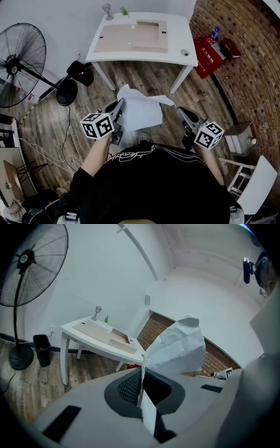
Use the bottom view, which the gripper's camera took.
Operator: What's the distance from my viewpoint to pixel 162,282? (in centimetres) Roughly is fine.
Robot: 127 cm
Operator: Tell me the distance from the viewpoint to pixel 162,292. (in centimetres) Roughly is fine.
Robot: 128 cm
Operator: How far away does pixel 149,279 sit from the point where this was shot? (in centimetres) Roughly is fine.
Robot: 110 cm
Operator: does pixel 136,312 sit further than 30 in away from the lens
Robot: yes
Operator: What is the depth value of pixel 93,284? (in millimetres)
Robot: 593 mm
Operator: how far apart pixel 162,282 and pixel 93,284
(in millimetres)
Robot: 1416 mm
